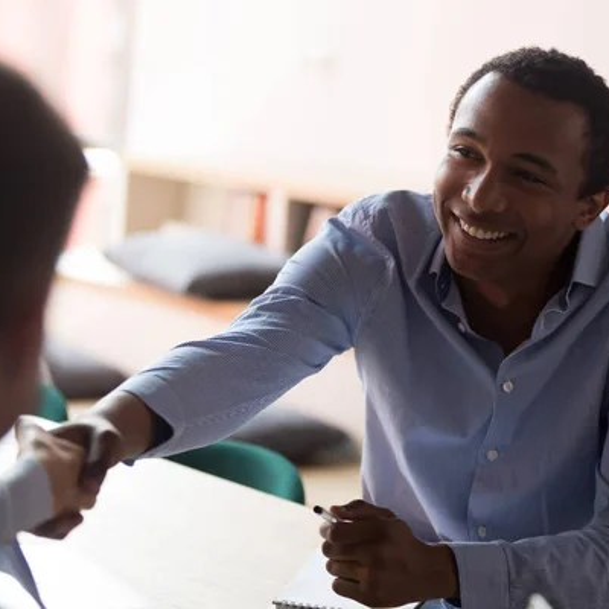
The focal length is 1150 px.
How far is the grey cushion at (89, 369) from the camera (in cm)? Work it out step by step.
Edges: (46, 343), (123, 381)
True size ≈ 27.4 cm
Size in the image = sqrt((123 - 46)^2 + (381 - 343)^2) = 86 px
Depth = focal length * true size / size in the image = 1150 * 27.4 / 86 = 366.4 cm
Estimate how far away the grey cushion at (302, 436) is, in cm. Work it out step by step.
Edges: (252, 419), (357, 461)
True size ≈ 31.5 cm
Size in the image = sqrt((357 - 252)^2 + (461 - 419)^2) = 113 px
Depth = focal length * true size / size in the image = 1150 * 31.5 / 113 = 320.6 cm
